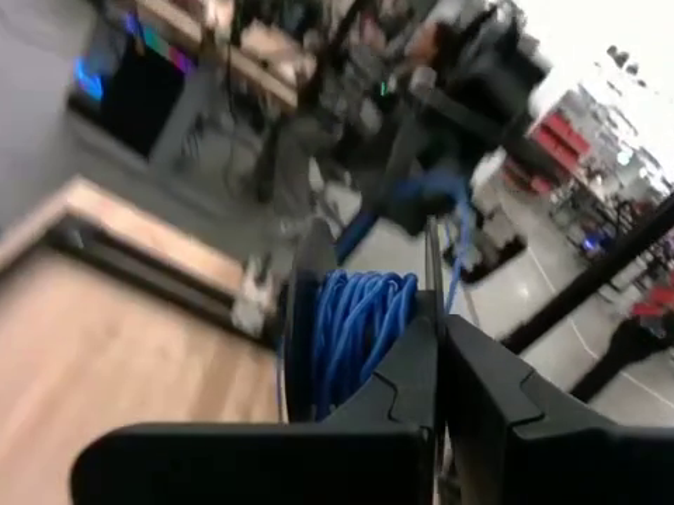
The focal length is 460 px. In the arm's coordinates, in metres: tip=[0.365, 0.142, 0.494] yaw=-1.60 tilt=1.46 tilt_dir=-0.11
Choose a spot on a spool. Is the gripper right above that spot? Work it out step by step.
Spool: at (351, 337)
Where the gripper would land: below the picture
Offset right in the picture: about -0.016 m
Offset up in the picture: about 0.001 m
Picture right, in the arm's axes = (cos(yaw), sin(yaw)) = (cos(-1.60), sin(-1.60)) = (-0.029, -1.000)
Picture up, in the arm's axes = (-sin(yaw), cos(yaw)) = (1.000, -0.029)
Move = offset right * picture right + offset up * picture up = -0.016 * (-0.029, -1.000) + 0.001 * (1.000, -0.029) = (0.001, 0.016) m
Goal = tip + move = (0.365, 0.142) + (0.001, 0.016) = (0.366, 0.158) m
Distance to move = sqrt(0.001^2 + 0.016^2) = 0.016 m
Lined up (within 0.02 m)? 0.016 < 0.02, so yes
